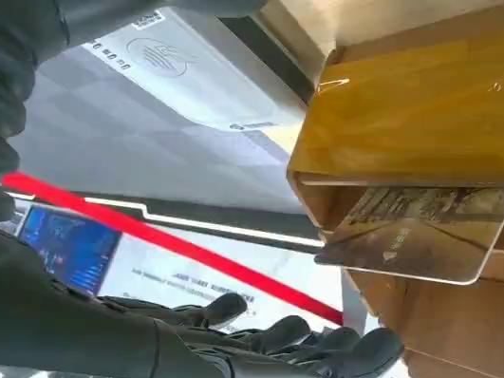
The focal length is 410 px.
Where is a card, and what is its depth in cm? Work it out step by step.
Location: (420, 234)
Edge pixels: (327, 235), (498, 235)
Apparent span = 498 - 327 = 171 px
Actual span: about 5.5 cm
Distance = focal length * actual span / apparent span = 410 * 5.5 / 171 = 13.2 cm
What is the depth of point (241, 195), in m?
3.710
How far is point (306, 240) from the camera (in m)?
3.583
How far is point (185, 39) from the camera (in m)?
0.173
